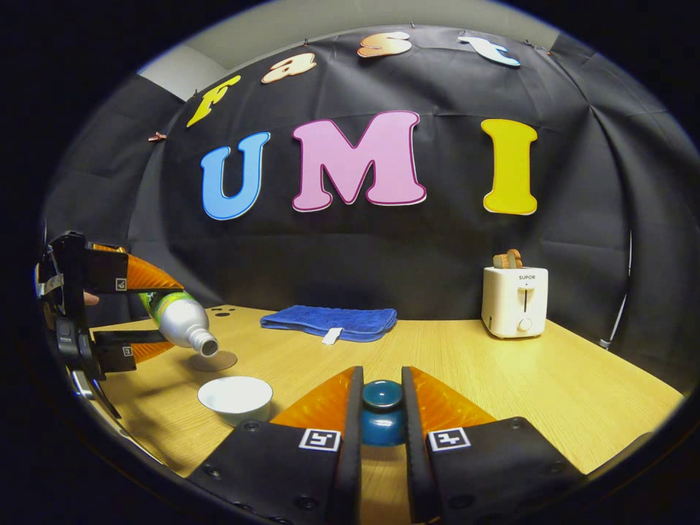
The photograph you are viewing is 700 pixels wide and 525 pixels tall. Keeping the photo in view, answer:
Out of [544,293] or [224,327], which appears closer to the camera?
[544,293]

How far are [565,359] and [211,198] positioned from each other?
1.130 meters

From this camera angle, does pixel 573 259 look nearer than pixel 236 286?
Yes

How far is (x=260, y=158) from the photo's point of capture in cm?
68.6

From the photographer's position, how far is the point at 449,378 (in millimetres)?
288

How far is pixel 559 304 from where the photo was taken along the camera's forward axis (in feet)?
1.458

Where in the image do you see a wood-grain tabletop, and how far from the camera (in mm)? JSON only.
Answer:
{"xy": [497, 372], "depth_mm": 267}

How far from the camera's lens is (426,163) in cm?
54.2

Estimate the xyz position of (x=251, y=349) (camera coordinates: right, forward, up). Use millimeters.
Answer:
(-226, 457, -215)

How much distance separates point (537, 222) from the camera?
1.489ft

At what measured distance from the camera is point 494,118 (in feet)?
1.417

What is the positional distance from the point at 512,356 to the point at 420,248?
1.285 ft

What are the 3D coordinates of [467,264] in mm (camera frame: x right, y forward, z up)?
(317, 575, -4)

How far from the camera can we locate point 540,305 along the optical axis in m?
0.328

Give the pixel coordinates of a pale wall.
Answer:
(292, 26)

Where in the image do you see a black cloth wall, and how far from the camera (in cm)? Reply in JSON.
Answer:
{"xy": [424, 248], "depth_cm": 60.6}

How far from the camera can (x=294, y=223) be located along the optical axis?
27.70 inches

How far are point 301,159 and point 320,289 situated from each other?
18.29 inches

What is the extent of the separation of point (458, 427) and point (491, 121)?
71.2cm
